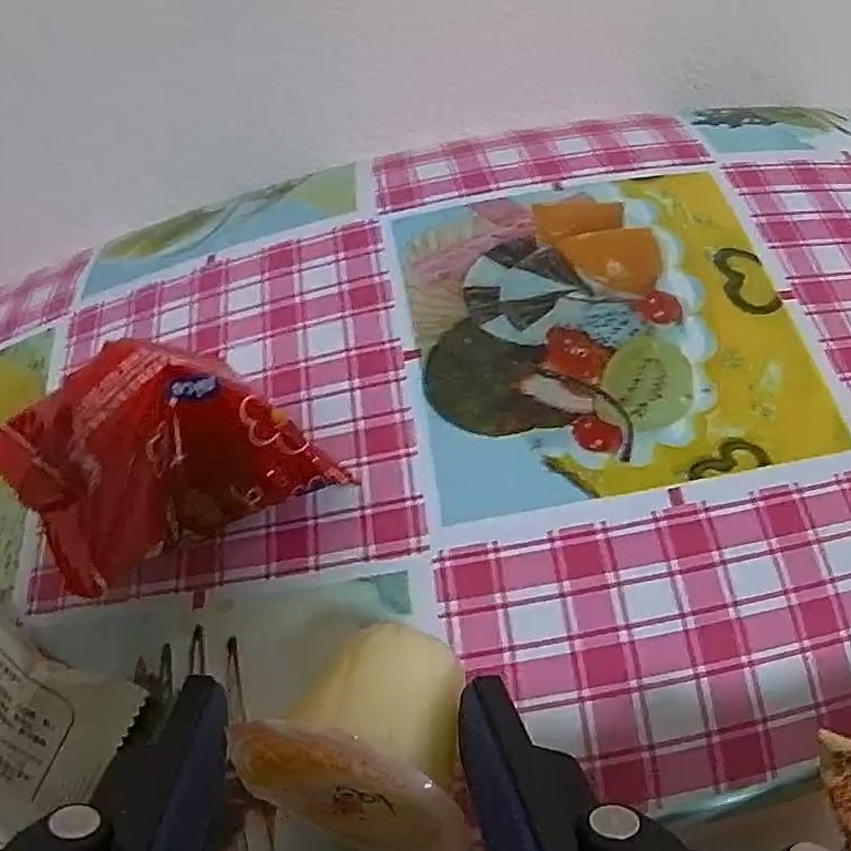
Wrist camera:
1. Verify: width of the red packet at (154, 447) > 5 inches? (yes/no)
No.
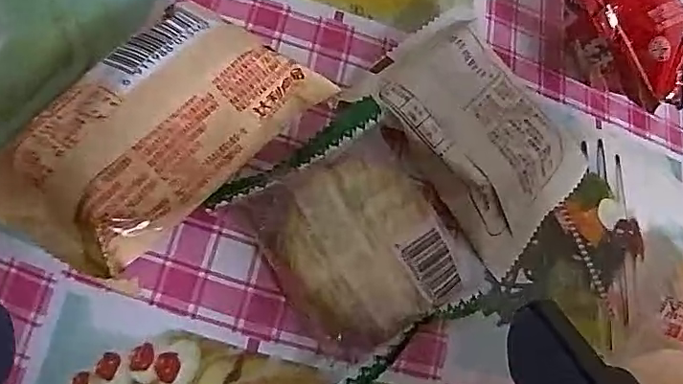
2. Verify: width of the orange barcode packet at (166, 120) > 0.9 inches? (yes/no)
Yes.
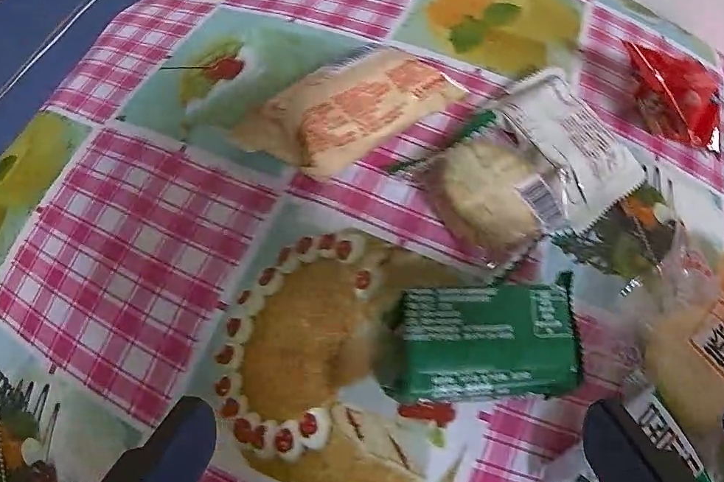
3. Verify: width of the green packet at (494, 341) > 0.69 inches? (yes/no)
Yes.
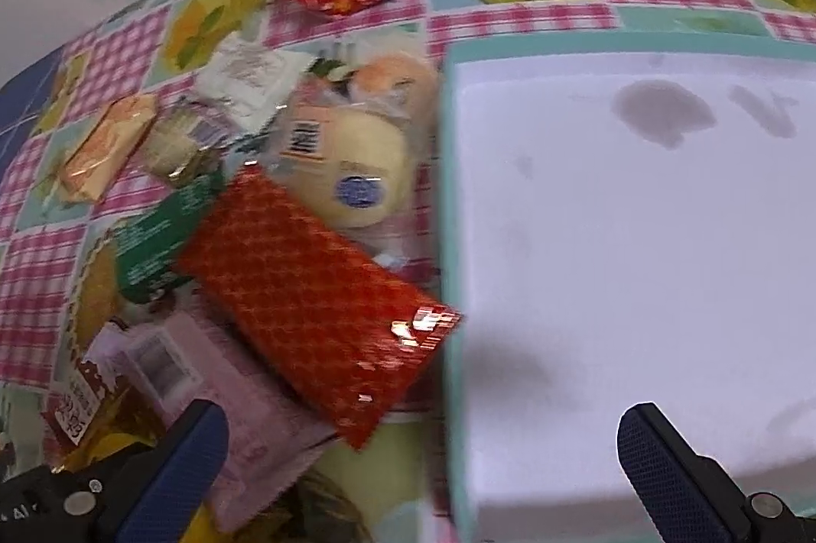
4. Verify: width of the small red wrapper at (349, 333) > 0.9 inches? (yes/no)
Yes.
